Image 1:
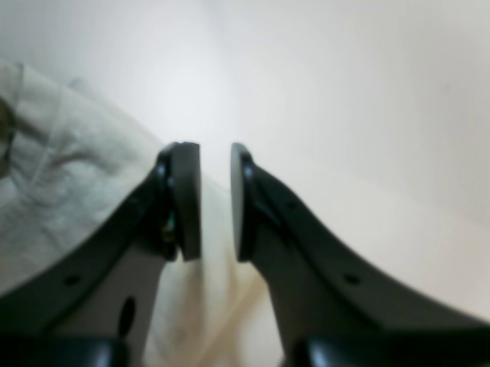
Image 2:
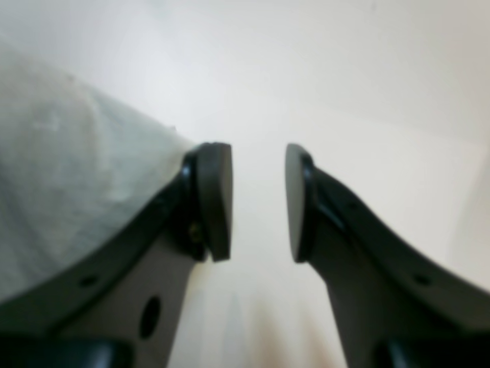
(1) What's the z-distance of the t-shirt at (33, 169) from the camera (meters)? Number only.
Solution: 0.185
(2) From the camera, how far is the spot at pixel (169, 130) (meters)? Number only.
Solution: 0.214
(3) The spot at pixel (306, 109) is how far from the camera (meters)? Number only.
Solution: 0.240
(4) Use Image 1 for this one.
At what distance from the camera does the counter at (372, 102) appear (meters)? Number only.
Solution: 0.262
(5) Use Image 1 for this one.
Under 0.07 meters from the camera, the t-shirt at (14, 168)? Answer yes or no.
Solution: No
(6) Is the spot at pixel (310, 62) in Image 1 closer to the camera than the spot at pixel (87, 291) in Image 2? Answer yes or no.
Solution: No
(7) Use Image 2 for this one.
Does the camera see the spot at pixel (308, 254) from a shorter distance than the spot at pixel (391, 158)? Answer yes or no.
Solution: Yes
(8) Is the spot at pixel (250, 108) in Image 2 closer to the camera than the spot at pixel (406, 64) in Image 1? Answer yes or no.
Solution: Yes
